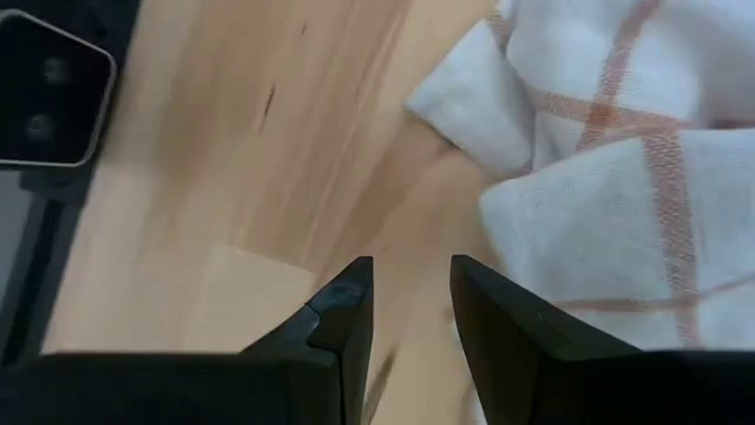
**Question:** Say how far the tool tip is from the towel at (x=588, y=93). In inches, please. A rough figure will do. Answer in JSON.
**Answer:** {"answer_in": 4}

